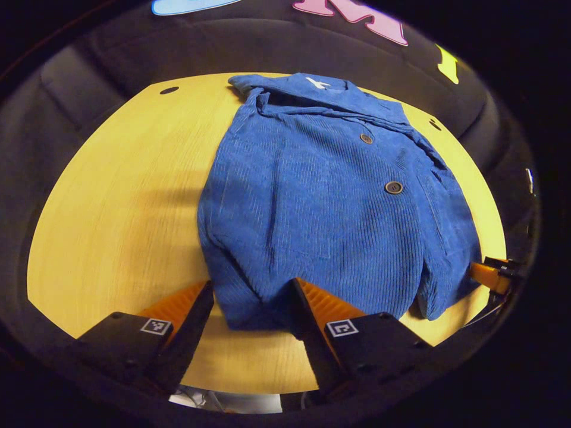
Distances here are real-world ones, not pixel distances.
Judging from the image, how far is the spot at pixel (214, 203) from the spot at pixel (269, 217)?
0.054m.
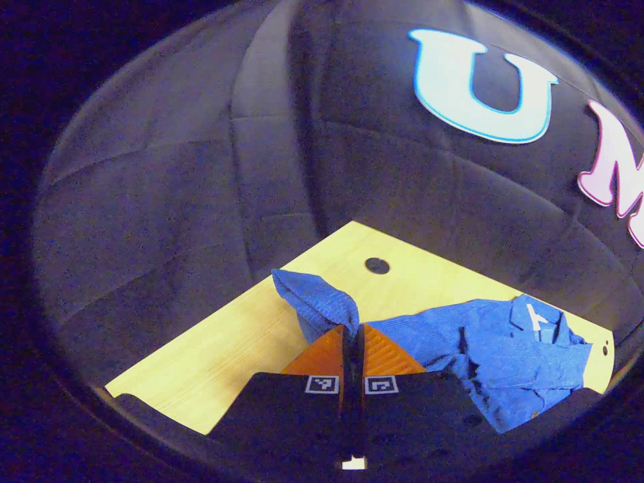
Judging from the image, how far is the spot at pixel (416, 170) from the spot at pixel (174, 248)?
0.673m.
